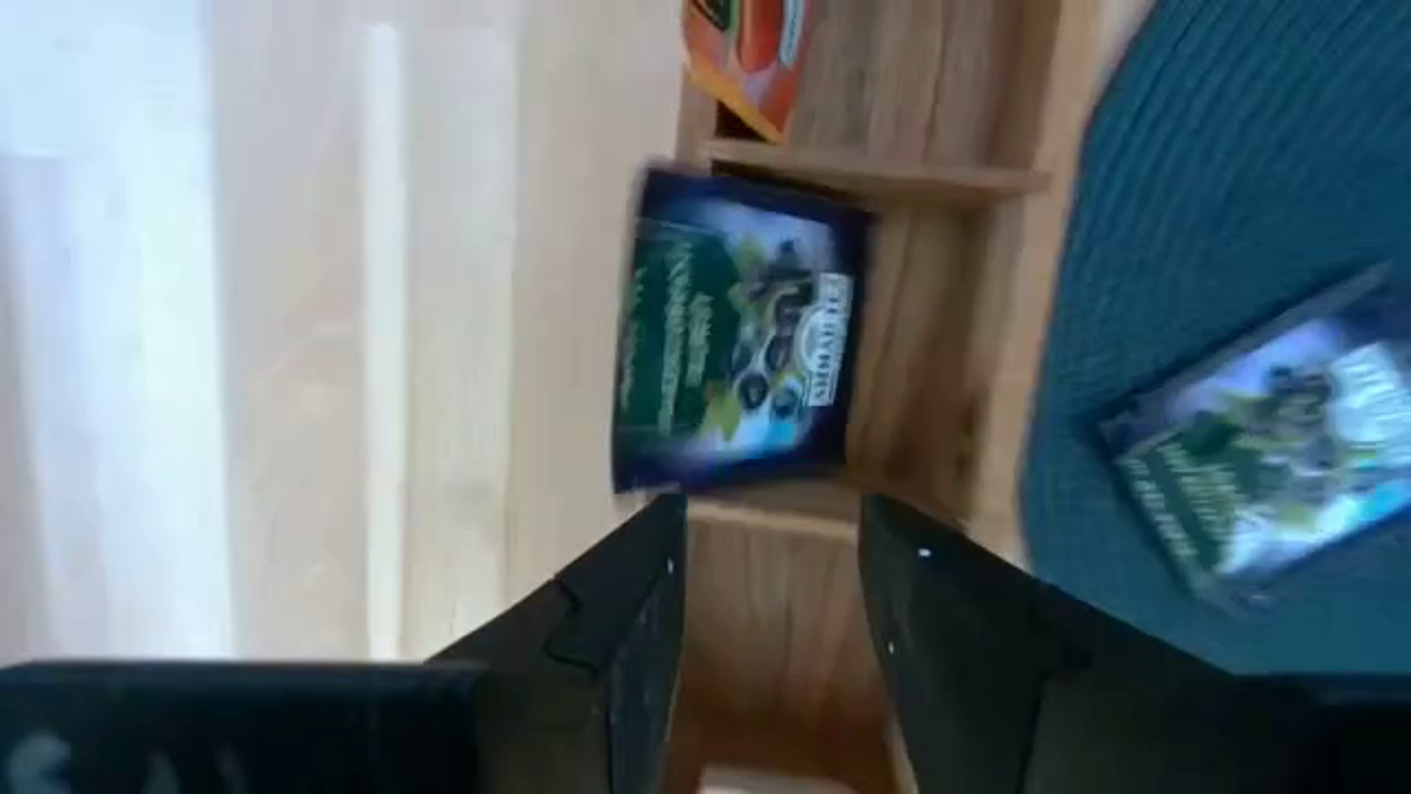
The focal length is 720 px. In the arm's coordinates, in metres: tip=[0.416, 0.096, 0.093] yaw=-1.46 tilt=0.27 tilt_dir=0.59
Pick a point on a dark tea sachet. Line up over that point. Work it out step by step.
Dark tea sachet: pixel (739, 351)
Spot straight below the gripper: (788, 456)
Offset right in the image: about -0.011 m
Offset up in the image: about 0.025 m
Image right, in the arm's axes = (cos(yaw), sin(yaw)) = (cos(-1.46), sin(-1.46)) = (0.111, -0.994)
Image up, in the arm's axes = (-sin(yaw), cos(yaw)) = (0.994, 0.111)
Move = offset right * image right + offset up * image up = -0.011 * (0.111, -0.994) + 0.025 * (0.994, 0.111) = (0.024, 0.014) m
Goal = tip + move = (0.416, 0.096) + (0.024, 0.014) = (0.440, 0.110) m
Length of the move = sqrt(0.024^2 + 0.014^2) = 0.028 m
Lined up before moving (within 0.02 m)? 0.028 >= 0.02, so no
